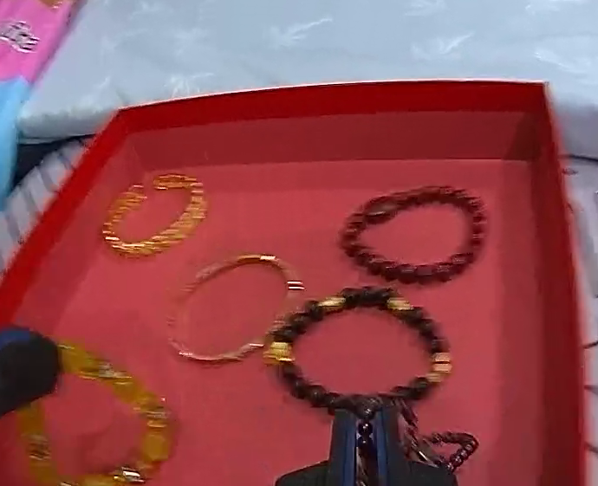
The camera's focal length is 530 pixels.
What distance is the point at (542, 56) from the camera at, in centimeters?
27

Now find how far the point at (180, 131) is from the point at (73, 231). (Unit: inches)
3

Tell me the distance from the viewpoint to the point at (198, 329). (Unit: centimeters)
24

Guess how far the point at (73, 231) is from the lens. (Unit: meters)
0.27

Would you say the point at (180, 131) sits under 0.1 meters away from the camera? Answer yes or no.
no

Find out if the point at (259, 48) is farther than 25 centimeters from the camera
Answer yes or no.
yes

